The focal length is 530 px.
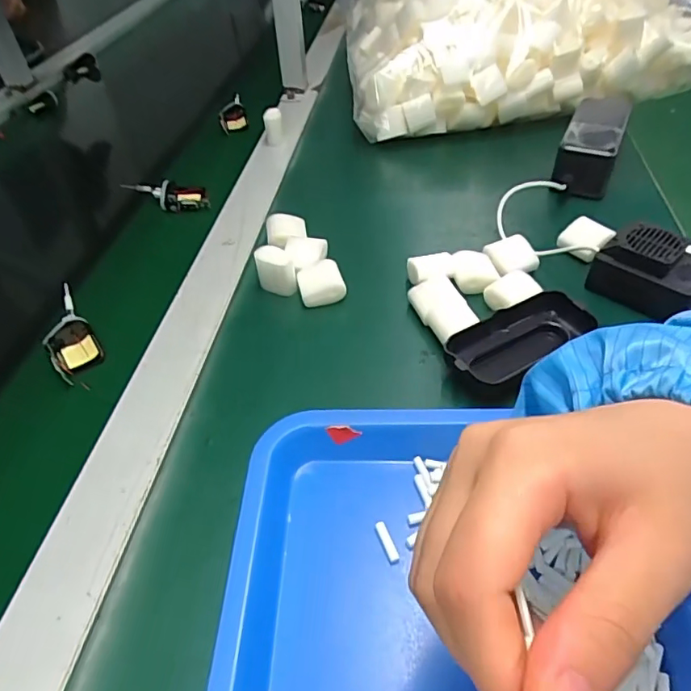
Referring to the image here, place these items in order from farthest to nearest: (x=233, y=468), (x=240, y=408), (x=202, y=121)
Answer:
(x=202, y=121)
(x=240, y=408)
(x=233, y=468)

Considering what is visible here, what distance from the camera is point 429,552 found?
14.3 cm

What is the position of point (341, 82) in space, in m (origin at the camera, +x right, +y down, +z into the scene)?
(-0.006, -0.378, 0.755)

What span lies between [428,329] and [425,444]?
0.375 feet

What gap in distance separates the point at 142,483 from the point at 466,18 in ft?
2.00

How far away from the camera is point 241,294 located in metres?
0.45

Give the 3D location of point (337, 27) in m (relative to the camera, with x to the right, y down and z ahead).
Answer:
(-0.016, -0.607, 1.004)

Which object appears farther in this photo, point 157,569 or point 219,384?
point 219,384

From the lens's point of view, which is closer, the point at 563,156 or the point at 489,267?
the point at 489,267

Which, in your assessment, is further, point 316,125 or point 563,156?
point 316,125

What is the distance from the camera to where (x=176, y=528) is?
1.015 ft

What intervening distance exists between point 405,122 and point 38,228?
2.561 feet

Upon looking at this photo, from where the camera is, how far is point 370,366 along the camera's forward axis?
404mm

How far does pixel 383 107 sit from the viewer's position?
60.9cm

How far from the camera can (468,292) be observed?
0.44 metres

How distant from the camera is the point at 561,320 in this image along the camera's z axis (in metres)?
0.40

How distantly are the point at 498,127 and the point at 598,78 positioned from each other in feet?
0.39

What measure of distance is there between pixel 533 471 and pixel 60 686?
25.5cm

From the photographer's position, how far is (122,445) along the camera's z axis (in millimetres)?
345

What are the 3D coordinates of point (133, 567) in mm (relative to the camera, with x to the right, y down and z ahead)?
(-118, 123, 292)

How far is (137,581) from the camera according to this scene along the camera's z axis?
11.32 inches

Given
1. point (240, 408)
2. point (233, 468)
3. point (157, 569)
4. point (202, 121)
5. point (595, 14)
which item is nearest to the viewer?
point (157, 569)

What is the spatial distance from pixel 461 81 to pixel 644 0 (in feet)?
0.70
